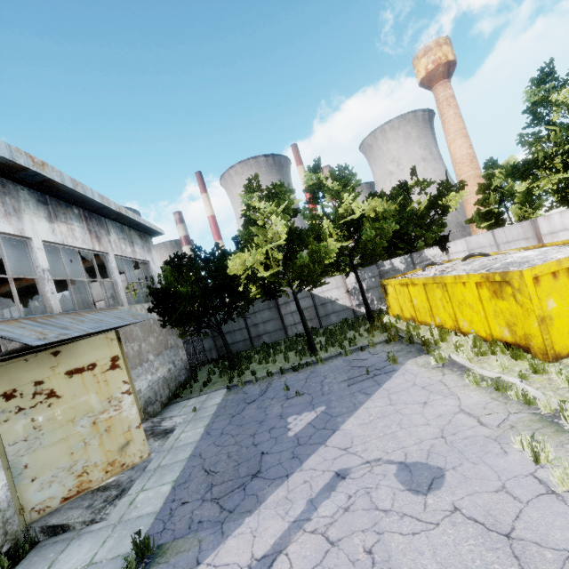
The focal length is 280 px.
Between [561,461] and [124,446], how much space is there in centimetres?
962

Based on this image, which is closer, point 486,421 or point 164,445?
point 486,421

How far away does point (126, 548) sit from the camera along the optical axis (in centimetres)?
562

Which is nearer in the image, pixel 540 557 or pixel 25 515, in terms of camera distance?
pixel 540 557

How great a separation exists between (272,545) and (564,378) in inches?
285

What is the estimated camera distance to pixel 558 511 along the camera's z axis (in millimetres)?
3926

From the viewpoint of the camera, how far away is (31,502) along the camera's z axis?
22.5 feet

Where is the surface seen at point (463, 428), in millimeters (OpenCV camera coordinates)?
(3881, 3130, 6164)

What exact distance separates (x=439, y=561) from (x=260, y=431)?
5.82 m

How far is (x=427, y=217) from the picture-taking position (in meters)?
22.1

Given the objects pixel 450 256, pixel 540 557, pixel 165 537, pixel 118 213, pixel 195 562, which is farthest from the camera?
pixel 450 256

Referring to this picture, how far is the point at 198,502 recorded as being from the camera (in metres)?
6.36

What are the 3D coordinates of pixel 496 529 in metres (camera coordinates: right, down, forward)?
(2.93, 3.39, 3.94)

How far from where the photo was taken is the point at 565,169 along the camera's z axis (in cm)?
1467

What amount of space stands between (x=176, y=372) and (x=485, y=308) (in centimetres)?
1556

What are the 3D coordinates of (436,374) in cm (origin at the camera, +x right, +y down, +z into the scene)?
(485, 287, 905)

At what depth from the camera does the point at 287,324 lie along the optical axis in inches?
916

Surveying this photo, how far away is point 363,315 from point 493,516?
19468 mm

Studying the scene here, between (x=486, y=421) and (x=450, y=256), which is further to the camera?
(x=450, y=256)

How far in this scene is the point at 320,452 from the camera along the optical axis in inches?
269

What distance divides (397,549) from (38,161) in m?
14.0

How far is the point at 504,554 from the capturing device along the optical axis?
3615mm

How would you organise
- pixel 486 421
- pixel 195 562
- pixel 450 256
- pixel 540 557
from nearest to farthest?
pixel 540 557
pixel 195 562
pixel 486 421
pixel 450 256
